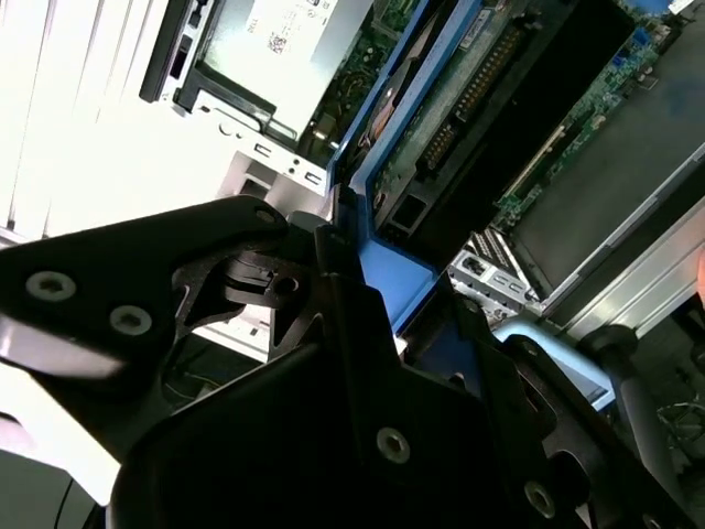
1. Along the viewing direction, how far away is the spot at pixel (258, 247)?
about 10 cm
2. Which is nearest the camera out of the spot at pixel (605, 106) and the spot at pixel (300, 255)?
the spot at pixel (300, 255)
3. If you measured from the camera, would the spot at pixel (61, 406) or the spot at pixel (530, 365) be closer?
the spot at pixel (61, 406)
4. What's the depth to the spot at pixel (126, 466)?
about 6 cm
